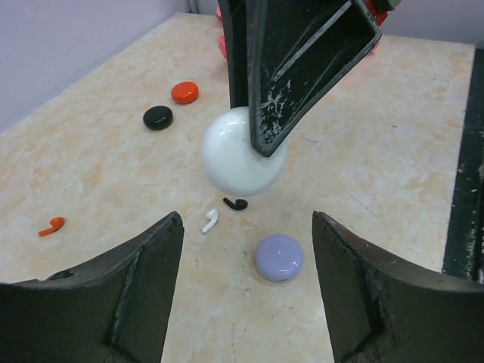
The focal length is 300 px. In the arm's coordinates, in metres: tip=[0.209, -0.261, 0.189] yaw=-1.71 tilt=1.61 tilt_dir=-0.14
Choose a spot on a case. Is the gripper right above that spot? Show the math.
Case: pixel (243, 155)
Going straight down, the gripper lands at: (273, 326)
Gap right in the picture ≈ 0.001 m
Gap up in the picture ≈ 0.023 m
Picture right, in the arm's axes = (cos(yaw), sin(yaw)) = (cos(-1.71), sin(-1.71)) = (-0.139, -0.990)
Picture up, in the arm's axes = (-sin(yaw), cos(yaw)) = (0.990, -0.139)
Move = gap right * picture right + gap up * picture up = 0.001 * (-0.139, -0.990) + 0.023 * (0.990, -0.139) = (0.023, -0.004) m
New position = tip + move = (0.209, -0.261) + (0.023, -0.004) = (0.232, -0.265) m
Length of the move = sqrt(0.023^2 + (-0.004)^2) = 0.023 m
Lined up (within 0.02 m)? 0.023 >= 0.02, so no
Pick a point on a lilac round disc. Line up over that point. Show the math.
Lilac round disc: pixel (279, 258)
Going straight down, the gripper lands at: (273, 326)
Gap right in the picture ≈ 0.010 m
Gap up in the picture ≈ 0.059 m
Picture right, in the arm's axes = (cos(yaw), sin(yaw)) = (cos(-1.71), sin(-1.71)) = (-0.139, -0.990)
Picture up, in the arm's axes = (-sin(yaw), cos(yaw)) = (0.990, -0.139)
Move = gap right * picture right + gap up * picture up = 0.010 * (-0.139, -0.990) + 0.059 * (0.990, -0.139) = (0.057, -0.018) m
New position = tip + move = (0.209, -0.261) + (0.057, -0.018) = (0.266, -0.279) m
Length of the move = sqrt(0.057^2 + (-0.018)^2) = 0.060 m
Lined up before moving (within 0.02 m)? 0.060 >= 0.02, so no
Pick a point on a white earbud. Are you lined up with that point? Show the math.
White earbud: pixel (212, 220)
Going straight down, the gripper lands at: (273, 326)
Gap right in the picture ≈ -0.066 m
Gap up in the picture ≈ 0.117 m
Picture right, in the arm's axes = (cos(yaw), sin(yaw)) = (cos(-1.71), sin(-1.71)) = (-0.139, -0.990)
Picture up, in the arm's axes = (-sin(yaw), cos(yaw)) = (0.990, -0.139)
Move = gap right * picture right + gap up * picture up = -0.066 * (-0.139, -0.990) + 0.117 * (0.990, -0.139) = (0.125, 0.049) m
New position = tip + move = (0.209, -0.261) + (0.125, 0.049) = (0.334, -0.212) m
Length of the move = sqrt(0.125^2 + 0.049^2) = 0.134 m
Lined up (within 0.02 m)? 0.134 >= 0.02, so no
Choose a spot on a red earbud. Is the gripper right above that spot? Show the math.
Red earbud: pixel (55, 224)
Going straight down, the gripper lands at: (273, 326)
Gap right in the picture ≈ -0.269 m
Gap up in the picture ≈ 0.121 m
Picture right, in the arm's axes = (cos(yaw), sin(yaw)) = (cos(-1.71), sin(-1.71)) = (-0.139, -0.990)
Picture up, in the arm's axes = (-sin(yaw), cos(yaw)) = (0.990, -0.139)
Move = gap right * picture right + gap up * picture up = -0.269 * (-0.139, -0.990) + 0.121 * (0.990, -0.139) = (0.157, 0.249) m
New position = tip + move = (0.209, -0.261) + (0.157, 0.249) = (0.366, -0.012) m
Length of the move = sqrt(0.157^2 + 0.249^2) = 0.294 m
Lined up (within 0.02 m)? 0.294 >= 0.02, so no
